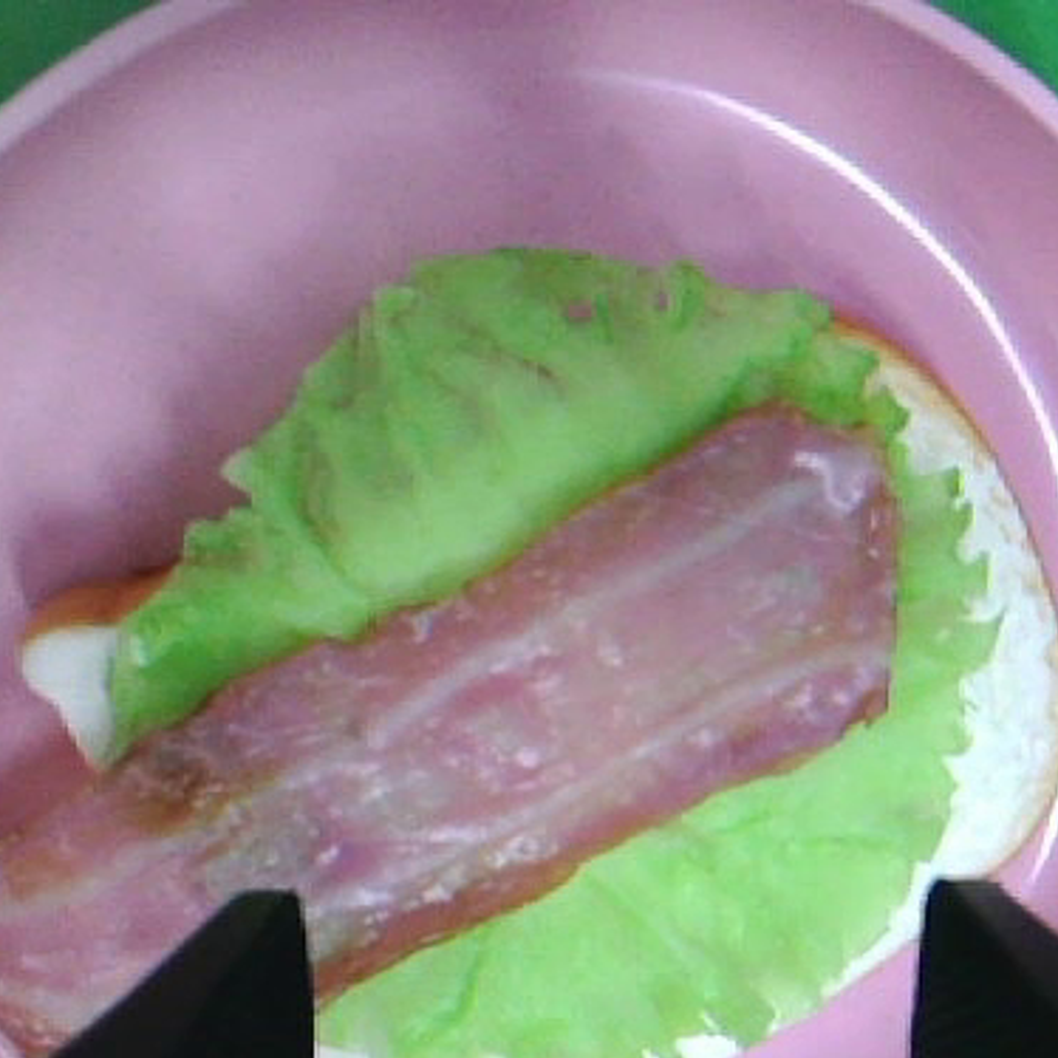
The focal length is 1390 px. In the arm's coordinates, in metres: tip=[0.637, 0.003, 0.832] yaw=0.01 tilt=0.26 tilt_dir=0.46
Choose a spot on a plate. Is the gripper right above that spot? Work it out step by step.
Plate: at (100, 295)
Where the gripper would land: (482, 733)
Error right in the picture ~ -0.045 m
Error up in the picture ~ 0.054 m
Picture right, in the arm's axes = (cos(yaw), sin(yaw)) = (cos(0.01), sin(0.01)) = (1.000, 0.010)
Picture up, in the arm's axes = (-sin(yaw), cos(yaw)) = (-0.010, 1.000)
Move = error right * picture right + error up * picture up = -0.045 * (1.000, 0.010) + 0.054 * (-0.010, 1.000) = (-0.046, 0.054) m
New position = tip + move = (0.637, 0.003) + (-0.046, 0.054) = (0.591, 0.057) m
Length of the move = sqrt((-0.046)**2 + 0.054**2) = 0.071 m
Lined up (within 0.02 m)? 0.071 >= 0.02, so no
